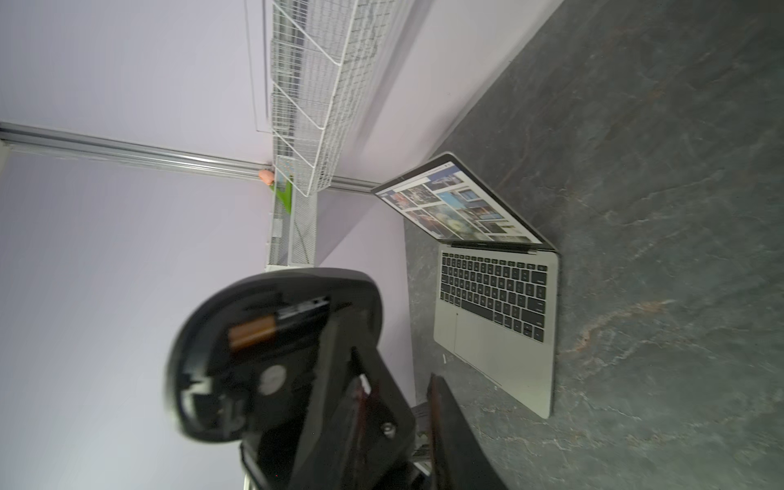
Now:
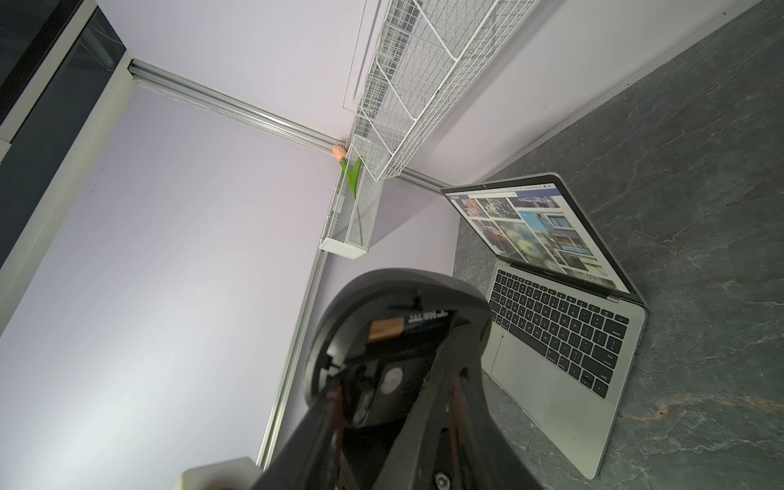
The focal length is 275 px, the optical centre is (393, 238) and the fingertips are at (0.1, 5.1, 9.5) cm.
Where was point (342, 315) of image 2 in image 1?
[193, 329]
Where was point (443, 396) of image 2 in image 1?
[338, 381]
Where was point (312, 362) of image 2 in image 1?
[172, 386]
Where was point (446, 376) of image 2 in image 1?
[335, 360]
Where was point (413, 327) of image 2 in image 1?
[291, 323]
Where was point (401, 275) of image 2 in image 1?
[260, 275]
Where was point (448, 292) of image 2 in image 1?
[319, 281]
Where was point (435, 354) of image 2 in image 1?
[318, 342]
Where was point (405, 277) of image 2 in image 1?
[264, 277]
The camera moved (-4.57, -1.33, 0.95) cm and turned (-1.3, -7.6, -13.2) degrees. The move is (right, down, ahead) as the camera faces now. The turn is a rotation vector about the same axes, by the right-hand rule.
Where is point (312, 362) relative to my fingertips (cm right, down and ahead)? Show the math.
Match in image 1: (172, 386)
Lens distortion: small
Without the rotation = (172, 386) rotated by (1.3, 7.6, 13.2) degrees = (205, 320)
Shift in x = 205 − 312 = -107 px
Pixels from centre = 205 − 393 = -188 px
Depth = (focal length × move right − pixels from centre × move ahead) / shift = (275 × (-4.57) − (-188) × 0.95) / (-107) = (-1256.75 − (-178.6)) / (-107) = -1078.15 / (-107) = 10.1 cm
Right of the camera ≈ -3.0 cm
Down from the camera ≈ 4.3 cm
From the fingertips = (right, down, depth) − fingertips = (-3.0, 4.3, 10.1) − (0.1, 5.1, 9.5) = (-3.1, -0.8, 0.6) cm
Between the fingers? maybe
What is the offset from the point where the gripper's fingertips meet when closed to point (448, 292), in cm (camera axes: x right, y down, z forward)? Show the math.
Match in image 1: (319, 281)
Lens distortion: small
Without the rotation = (319, 281) rotated by (1.3, 7.6, 13.2) degrees = (350, 260)
Shift in x = 350 − 448 = -98 px
Pixels from centre = 350 − 393 = -43 px
Depth = (focal length × move right − pixels from centre × move ahead) / shift = (275 × (-4.57) − (-43) × 0.95) / (-98) = (-1256.75 − (-40.85)) / (-98) = -1215.9 / (-98) = 12.4 cm
Right of the camera = (x − centre x) × depth / focal length = (448 − 393) × 12.4 / 275 = 2.5 cm
Down from the camera = (y − centre y) × depth / focal length = (292 − 238) × 12.4 / 275 = 2.4 cm
From the fingertips = (right, down, depth) − fingertips = (2.5, 2.4, 12.4) − (0.1, 5.1, 9.5) = (2.4, -2.7, 2.9) cm
Between the fingers? no
